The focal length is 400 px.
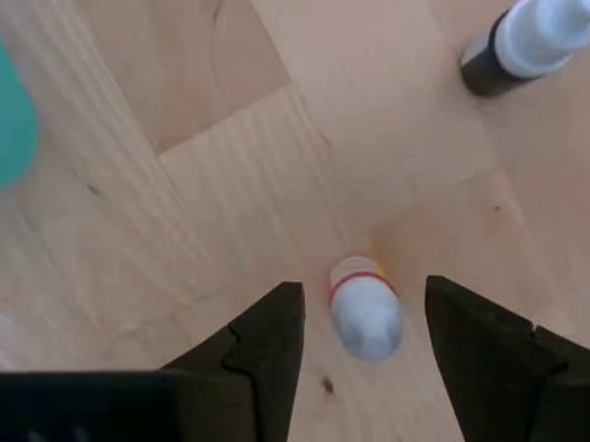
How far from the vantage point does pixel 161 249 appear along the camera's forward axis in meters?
0.129

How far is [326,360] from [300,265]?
32 mm

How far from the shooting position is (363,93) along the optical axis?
0.389 feet

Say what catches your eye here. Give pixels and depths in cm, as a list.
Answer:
- white cap (536, 36): 8.0 cm

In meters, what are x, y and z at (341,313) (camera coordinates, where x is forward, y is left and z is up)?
(0.096, -0.011, -0.023)

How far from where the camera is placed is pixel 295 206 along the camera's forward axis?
4.87 inches

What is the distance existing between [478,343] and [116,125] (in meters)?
0.116

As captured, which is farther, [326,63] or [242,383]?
[326,63]

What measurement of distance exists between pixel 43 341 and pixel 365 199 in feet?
0.373

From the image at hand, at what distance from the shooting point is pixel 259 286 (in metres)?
0.127

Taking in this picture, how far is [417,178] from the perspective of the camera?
12.0cm

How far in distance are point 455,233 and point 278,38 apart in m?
0.080

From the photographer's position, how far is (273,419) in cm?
7.1

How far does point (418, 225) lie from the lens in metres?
0.121

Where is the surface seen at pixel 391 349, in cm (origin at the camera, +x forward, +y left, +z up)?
(9.2, -2.3, -3.0)

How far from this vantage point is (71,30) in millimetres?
124

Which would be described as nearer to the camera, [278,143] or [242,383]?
[242,383]
